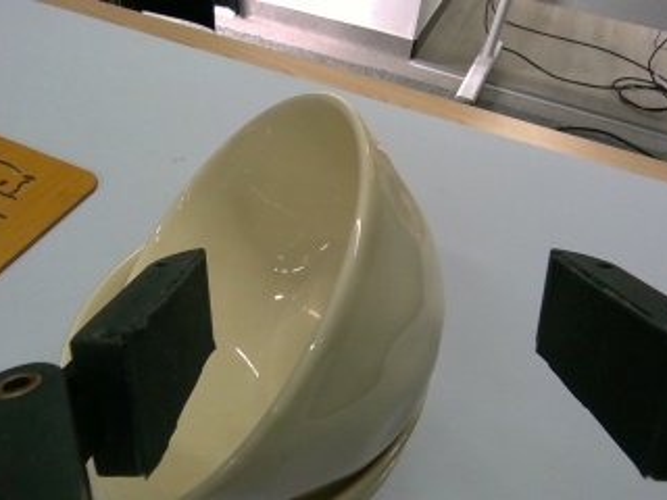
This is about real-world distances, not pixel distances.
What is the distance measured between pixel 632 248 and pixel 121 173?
358mm

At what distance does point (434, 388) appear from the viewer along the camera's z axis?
234 millimetres

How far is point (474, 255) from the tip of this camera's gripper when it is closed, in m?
0.20

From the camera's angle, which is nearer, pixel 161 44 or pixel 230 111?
pixel 230 111

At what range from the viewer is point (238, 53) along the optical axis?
474 mm

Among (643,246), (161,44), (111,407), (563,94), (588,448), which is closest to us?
(111,407)

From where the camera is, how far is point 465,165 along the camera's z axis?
35.2 centimetres

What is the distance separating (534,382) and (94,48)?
1.514ft

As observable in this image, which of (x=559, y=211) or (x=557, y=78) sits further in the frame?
(x=557, y=78)

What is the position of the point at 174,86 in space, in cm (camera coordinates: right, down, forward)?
(-13.9, -14.3, 39.4)

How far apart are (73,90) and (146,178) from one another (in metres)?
0.14

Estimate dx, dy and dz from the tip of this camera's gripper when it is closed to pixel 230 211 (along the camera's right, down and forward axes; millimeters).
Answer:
(-50, -22, 69)

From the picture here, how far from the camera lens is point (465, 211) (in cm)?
32.0

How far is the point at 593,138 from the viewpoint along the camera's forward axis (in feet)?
5.12

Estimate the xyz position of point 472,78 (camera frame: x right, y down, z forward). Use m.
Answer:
(0.512, -0.636, 1.667)

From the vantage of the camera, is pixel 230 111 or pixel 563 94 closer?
pixel 230 111

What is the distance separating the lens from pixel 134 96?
380 mm

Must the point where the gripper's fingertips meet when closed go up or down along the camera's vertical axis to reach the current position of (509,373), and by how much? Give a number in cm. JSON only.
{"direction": "down", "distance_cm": 6.0}

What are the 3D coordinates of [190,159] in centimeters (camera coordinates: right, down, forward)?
(-10.5, -6.7, 33.3)

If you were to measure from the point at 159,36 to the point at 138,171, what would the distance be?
0.785 ft

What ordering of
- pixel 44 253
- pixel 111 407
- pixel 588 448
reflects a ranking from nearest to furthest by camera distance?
pixel 111 407, pixel 588 448, pixel 44 253

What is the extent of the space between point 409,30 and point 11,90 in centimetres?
165.1

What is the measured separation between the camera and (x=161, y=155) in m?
0.34

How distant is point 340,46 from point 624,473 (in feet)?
6.20

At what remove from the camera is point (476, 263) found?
0.952 feet

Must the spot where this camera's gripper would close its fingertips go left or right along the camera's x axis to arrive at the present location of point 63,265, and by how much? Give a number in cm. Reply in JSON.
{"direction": "left", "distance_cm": 16.8}

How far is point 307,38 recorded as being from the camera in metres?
1.88
